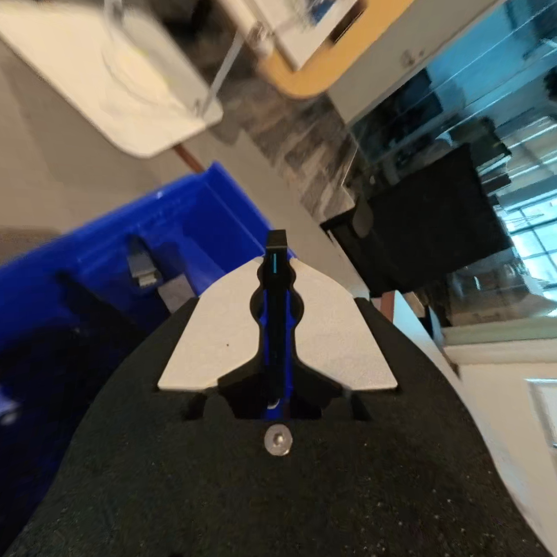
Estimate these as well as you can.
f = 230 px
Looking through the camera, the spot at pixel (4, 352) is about 0.16 metres away.
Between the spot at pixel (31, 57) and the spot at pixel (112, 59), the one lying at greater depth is the spot at pixel (112, 59).
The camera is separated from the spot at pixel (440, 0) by 2.25 metres.
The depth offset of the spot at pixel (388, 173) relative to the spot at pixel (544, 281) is -0.61 metres.
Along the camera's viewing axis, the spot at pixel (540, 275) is 3.60 metres out.
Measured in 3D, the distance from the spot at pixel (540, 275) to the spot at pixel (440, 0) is 3.85 metres.
